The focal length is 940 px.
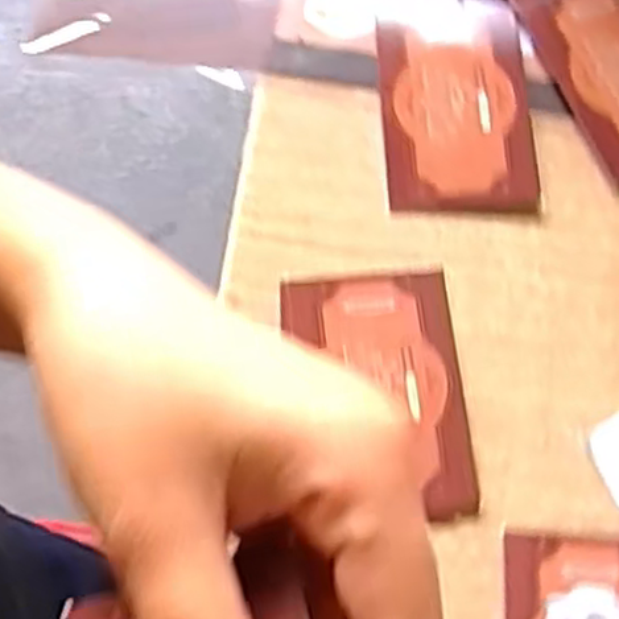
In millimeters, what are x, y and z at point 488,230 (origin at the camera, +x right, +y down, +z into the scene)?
(64, -28, 330)

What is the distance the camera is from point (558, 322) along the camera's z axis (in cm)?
31.9

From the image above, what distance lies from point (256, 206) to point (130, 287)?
0.449ft

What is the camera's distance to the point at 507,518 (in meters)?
0.295

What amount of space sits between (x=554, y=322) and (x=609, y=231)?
1.62 inches

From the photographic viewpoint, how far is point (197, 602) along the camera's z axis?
173mm

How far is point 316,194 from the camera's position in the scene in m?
0.334

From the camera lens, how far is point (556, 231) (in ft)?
1.083

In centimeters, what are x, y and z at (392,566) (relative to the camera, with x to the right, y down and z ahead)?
(1.6, 4.8, 17.3)

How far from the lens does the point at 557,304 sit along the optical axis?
1.054 feet

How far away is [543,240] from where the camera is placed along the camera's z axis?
329 mm

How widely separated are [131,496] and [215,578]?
0.072 ft

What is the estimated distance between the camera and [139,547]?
17.4cm

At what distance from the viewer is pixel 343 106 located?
343mm

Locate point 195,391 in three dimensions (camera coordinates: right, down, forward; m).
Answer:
(-0.022, 0.016, 0.183)

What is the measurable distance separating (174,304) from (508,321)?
0.509ft
